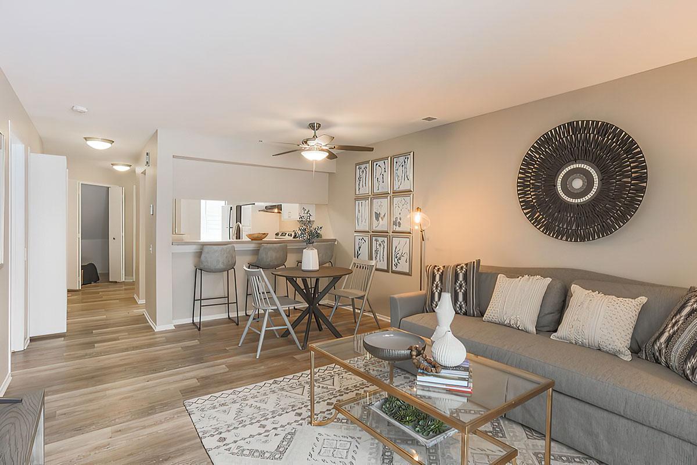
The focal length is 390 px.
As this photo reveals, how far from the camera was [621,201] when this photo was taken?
295 cm

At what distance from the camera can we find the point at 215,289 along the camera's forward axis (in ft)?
17.4

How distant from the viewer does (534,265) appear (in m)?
3.57

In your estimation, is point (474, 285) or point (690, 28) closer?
point (690, 28)

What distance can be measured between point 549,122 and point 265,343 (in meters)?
3.48

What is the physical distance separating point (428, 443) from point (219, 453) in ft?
3.85

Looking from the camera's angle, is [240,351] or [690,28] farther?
[240,351]

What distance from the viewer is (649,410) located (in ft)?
6.29

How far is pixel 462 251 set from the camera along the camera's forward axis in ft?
13.8

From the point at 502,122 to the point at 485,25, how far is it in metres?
1.78

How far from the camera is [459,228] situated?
4246 millimetres

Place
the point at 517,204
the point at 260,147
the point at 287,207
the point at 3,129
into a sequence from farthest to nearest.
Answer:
the point at 287,207, the point at 260,147, the point at 517,204, the point at 3,129

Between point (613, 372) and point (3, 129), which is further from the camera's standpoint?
point (3, 129)

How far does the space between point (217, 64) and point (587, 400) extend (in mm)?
3154

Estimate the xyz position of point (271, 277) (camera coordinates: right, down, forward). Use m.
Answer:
(-1.11, 0.65, 5.63)

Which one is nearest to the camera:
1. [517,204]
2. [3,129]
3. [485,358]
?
[485,358]

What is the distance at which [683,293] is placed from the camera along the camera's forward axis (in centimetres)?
245

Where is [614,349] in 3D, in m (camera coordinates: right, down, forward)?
(1.65, 0.72, 2.40)

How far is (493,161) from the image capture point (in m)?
3.90

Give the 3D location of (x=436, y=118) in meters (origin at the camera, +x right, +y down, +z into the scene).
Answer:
(0.94, -1.21, 4.14)

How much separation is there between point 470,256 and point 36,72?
13.4ft

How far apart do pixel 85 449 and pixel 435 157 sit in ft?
13.2

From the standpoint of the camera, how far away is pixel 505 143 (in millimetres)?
3791
